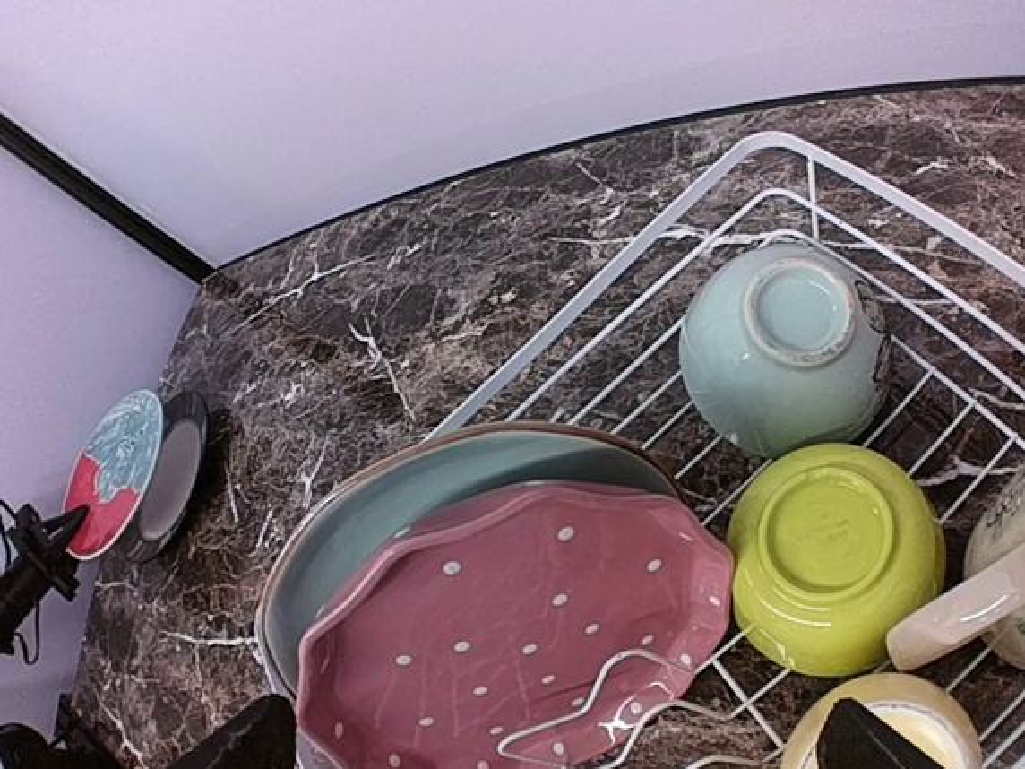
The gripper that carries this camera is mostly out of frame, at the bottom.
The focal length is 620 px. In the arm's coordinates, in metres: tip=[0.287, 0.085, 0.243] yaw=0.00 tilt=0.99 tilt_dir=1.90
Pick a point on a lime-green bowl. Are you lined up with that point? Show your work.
Lime-green bowl: pixel (834, 533)
Spot straight below the gripper: (767, 716)
Error right in the picture ≈ 0.046 m
Error up in the picture ≈ 0.073 m
Picture right, in the arm's axes = (cos(yaw), sin(yaw)) = (cos(0.00), sin(0.00)) = (1.000, 0.000)
Picture up, in the arm's axes = (-sin(yaw), cos(yaw)) = (0.000, 1.000)
Move = error right × picture right + error up × picture up = 0.046 × (1.000, 0.000) + 0.073 × (0.000, 1.000) = (0.046, 0.073) m
New position = tip + move = (0.287, 0.085) + (0.046, 0.073) = (0.333, 0.158) m
Length of the move = √(0.046² + 0.073²) = 0.086 m
Lined up (within 0.02 m)? 0.086 ≥ 0.02, so no
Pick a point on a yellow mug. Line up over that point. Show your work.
Yellow mug: pixel (909, 703)
Spot straight below the gripper: (767, 716)
Error right in the picture ≈ 0.063 m
Error up in the picture ≈ 0.000 m
Picture right, in the arm's axes = (cos(yaw), sin(yaw)) = (cos(0.00), sin(0.00)) = (1.000, 0.000)
Picture up, in the arm's axes = (-sin(yaw), cos(yaw)) = (0.000, 1.000)
Move = error right × picture right + error up × picture up = 0.063 × (1.000, 0.000) + 0.000 × (0.000, 1.000) = (0.063, 0.000) m
New position = tip + move = (0.287, 0.085) + (0.063, 0.000) = (0.350, 0.085) m
Length of the move = √(0.063² + 0.000²) = 0.063 m
Lined up before the move (within 0.02 m)? 0.063 ≥ 0.02, so no
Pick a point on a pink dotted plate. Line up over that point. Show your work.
Pink dotted plate: pixel (472, 635)
Spot straight below the gripper: (767, 716)
Error right in the picture ≈ -0.087 m
Error up in the picture ≈ 0.037 m
Picture right, in the arm's axes = (cos(yaw), sin(yaw)) = (cos(0.00), sin(0.00)) = (1.000, 0.000)
Picture up, in the arm's axes = (-sin(yaw), cos(yaw)) = (0.000, 1.000)
Move = error right × picture right + error up × picture up = -0.087 × (1.000, 0.000) + 0.037 × (0.000, 1.000) = (-0.087, 0.037) m
New position = tip + move = (0.287, 0.085) + (-0.087, 0.037) = (0.200, 0.122) m
Length of the move = √((-0.087)² + 0.037²) = 0.095 m
Lined up before the move (within 0.02 m)? 0.095 ≥ 0.02, so no
